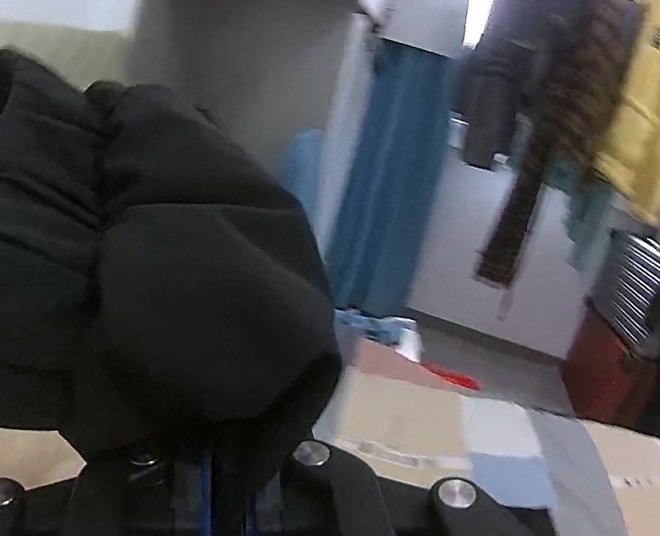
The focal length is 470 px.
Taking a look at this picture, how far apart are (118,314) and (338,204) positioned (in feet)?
6.59

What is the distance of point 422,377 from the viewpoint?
0.92 m

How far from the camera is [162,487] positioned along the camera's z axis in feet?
0.24

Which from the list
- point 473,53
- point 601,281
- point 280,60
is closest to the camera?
point 280,60

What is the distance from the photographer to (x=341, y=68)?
123.0 centimetres

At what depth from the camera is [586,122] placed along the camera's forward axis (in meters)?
0.97

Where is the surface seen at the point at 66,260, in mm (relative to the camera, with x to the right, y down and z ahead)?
(-48, -1, 78)

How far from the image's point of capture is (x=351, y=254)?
2150 millimetres

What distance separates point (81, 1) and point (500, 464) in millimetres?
1224

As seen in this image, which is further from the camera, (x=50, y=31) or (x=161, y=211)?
(x=50, y=31)

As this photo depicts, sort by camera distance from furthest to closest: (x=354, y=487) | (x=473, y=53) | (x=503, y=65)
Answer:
(x=473, y=53)
(x=503, y=65)
(x=354, y=487)

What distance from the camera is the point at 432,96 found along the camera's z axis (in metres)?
1.92

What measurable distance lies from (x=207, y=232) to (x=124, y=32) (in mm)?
1052

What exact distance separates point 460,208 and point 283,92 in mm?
1175

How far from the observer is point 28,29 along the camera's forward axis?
602mm

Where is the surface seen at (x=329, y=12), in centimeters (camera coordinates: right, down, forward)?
(2.6, -69.8, 117.8)

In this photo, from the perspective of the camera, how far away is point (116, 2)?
893 millimetres

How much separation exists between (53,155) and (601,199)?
5.993 feet

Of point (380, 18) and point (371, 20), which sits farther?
point (380, 18)

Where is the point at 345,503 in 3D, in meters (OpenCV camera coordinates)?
(0.004, 0.037, 0.069)

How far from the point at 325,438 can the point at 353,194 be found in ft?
5.00

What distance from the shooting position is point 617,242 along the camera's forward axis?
2003mm

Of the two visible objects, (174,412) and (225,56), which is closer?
(174,412)
